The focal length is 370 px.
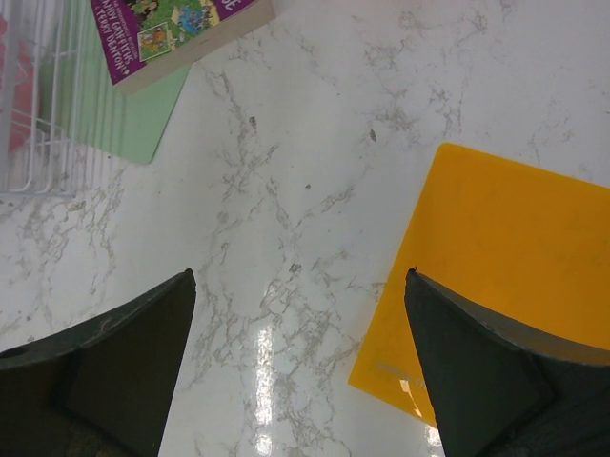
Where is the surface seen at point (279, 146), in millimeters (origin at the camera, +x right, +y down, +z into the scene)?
(-24, -86, 387)

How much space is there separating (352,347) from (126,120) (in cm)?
36.2

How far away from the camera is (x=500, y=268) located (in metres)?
0.320

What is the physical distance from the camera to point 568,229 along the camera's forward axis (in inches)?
12.21

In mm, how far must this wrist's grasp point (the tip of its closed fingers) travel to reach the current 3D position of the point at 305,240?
220

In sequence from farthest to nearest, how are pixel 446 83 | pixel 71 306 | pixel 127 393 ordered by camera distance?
1. pixel 71 306
2. pixel 446 83
3. pixel 127 393

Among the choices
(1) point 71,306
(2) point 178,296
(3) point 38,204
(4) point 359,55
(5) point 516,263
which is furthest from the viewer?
(3) point 38,204

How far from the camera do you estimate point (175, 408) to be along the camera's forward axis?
384 mm

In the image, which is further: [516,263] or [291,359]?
[291,359]

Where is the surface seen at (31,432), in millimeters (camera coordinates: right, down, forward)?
(-46, 35, 63)

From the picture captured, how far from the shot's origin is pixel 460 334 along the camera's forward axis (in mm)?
97

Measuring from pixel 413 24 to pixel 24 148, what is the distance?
0.492m

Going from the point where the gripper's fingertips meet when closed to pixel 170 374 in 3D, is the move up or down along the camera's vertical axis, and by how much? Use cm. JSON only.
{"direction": "down", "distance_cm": 2.7}

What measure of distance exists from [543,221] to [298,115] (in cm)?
24.8

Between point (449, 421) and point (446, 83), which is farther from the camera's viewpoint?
point (446, 83)

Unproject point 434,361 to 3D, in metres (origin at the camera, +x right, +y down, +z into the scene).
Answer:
(0.041, 0.042, 0.117)

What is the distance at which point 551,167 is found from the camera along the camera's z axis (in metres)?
0.321

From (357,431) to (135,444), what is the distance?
0.943 ft

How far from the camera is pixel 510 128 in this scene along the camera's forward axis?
1.091ft

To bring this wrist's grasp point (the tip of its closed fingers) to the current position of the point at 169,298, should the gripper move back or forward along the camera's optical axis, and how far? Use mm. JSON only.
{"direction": "back", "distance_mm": 27}

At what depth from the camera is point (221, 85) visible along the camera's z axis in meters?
0.412

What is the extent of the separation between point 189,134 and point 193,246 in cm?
12.5

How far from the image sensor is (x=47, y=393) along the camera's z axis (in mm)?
64

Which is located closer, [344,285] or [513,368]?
[513,368]

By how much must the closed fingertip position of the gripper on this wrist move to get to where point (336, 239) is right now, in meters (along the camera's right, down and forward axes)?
(0.034, -0.011, 0.212)

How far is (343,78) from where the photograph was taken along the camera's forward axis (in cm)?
37.7

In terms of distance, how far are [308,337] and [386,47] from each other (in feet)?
0.974
